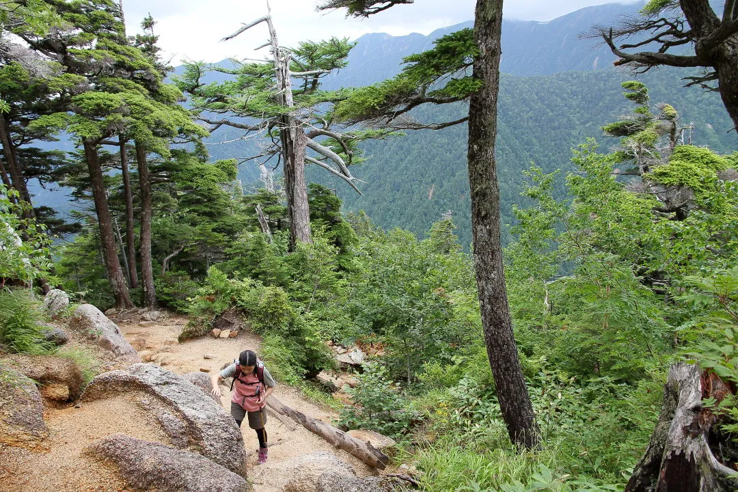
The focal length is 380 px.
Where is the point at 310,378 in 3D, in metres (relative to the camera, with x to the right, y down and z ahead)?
(-1.28, 2.90, 8.27)

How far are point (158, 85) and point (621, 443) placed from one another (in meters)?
14.8

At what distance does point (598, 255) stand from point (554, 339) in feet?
6.70

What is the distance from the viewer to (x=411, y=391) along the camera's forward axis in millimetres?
6754

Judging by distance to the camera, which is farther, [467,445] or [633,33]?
[633,33]

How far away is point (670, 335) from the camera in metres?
4.10

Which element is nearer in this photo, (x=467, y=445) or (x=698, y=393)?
(x=698, y=393)

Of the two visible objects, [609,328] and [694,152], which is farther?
[694,152]

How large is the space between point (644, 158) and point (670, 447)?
15094mm

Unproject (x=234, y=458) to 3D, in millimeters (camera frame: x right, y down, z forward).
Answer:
(-1209, 1911, 3389)

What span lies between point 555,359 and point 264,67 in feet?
43.7

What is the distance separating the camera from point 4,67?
359 inches

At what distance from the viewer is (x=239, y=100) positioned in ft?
37.3

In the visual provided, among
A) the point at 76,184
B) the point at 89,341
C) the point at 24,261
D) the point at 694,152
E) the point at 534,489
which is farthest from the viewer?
the point at 76,184

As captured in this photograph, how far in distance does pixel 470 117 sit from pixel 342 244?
498 inches

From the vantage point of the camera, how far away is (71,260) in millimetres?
15727

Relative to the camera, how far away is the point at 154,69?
40.7ft

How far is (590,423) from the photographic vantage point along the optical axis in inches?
153

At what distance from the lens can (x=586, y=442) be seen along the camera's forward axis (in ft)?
11.4

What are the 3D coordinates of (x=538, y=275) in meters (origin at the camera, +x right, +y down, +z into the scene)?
(3.30, 0.58, 7.31)

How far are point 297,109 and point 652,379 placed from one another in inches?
451

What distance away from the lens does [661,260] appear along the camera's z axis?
178 inches

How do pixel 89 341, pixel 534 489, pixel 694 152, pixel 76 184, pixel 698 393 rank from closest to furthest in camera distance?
pixel 698 393
pixel 534 489
pixel 89 341
pixel 694 152
pixel 76 184
